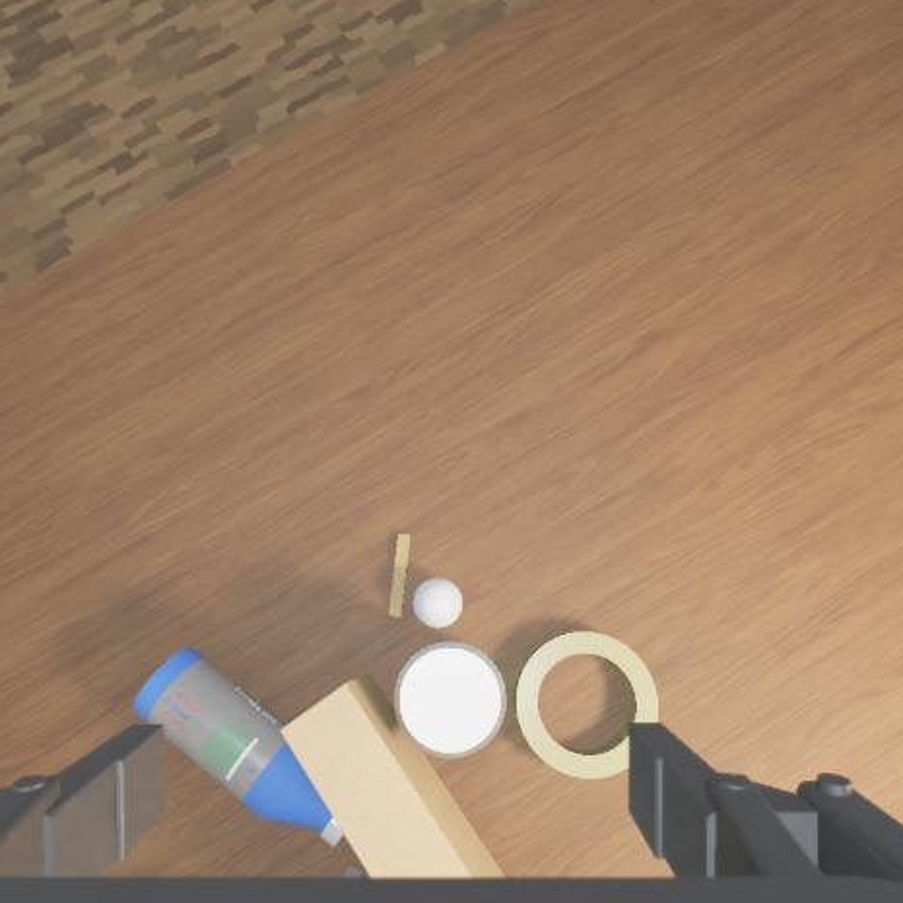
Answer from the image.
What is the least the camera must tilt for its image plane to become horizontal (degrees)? 16 degrees
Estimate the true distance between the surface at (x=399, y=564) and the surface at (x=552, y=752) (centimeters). 19.0 centimeters
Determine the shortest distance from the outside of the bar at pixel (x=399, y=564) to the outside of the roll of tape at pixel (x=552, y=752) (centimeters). 10.6 centimeters
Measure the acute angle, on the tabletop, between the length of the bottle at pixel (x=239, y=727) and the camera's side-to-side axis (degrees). 36 degrees
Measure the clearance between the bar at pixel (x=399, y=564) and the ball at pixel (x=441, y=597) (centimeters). 1.3 centimeters
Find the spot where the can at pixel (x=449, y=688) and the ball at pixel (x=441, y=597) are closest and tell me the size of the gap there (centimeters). 1.1 centimeters
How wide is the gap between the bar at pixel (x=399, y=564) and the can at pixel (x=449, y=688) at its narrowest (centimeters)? 3.3 centimeters
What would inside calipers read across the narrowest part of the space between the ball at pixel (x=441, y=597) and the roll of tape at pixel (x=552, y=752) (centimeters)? 6.5 centimeters
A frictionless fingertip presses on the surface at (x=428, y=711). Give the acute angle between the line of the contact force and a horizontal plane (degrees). 90 degrees
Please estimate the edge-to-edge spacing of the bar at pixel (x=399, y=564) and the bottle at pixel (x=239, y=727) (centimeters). 11.4 centimeters
